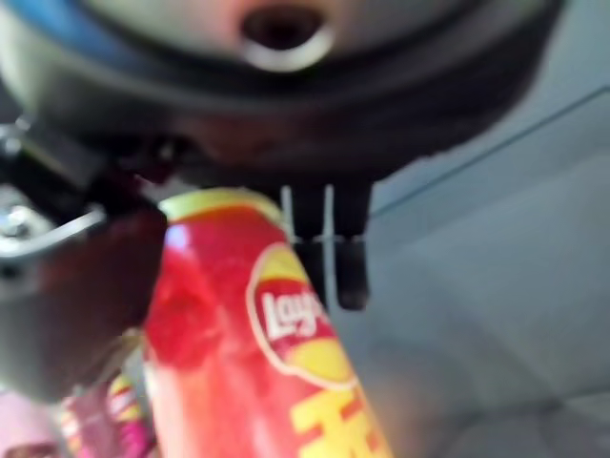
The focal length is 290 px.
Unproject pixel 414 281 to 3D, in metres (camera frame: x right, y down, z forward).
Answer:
(0.112, 0.042, 0.291)

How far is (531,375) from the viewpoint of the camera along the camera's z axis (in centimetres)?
24.9

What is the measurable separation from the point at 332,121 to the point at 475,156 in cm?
25.3

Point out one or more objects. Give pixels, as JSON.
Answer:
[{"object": "red can", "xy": [257, 373]}]

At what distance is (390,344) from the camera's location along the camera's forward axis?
12.27 inches

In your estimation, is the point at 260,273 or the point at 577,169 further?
the point at 577,169

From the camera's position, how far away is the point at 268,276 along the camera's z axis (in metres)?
0.086

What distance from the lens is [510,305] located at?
0.252 m

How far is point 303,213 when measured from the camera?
117 millimetres

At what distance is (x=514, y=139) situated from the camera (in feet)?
0.778

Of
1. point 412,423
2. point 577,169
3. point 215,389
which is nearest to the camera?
point 215,389

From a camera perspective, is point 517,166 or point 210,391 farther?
point 517,166

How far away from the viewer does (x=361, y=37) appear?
43 mm

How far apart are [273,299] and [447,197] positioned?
239mm

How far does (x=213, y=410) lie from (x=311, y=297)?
0.041m

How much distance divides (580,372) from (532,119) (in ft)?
0.684

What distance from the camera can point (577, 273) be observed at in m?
0.226

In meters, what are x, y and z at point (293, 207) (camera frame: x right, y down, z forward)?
(-0.004, -0.013, 0.115)
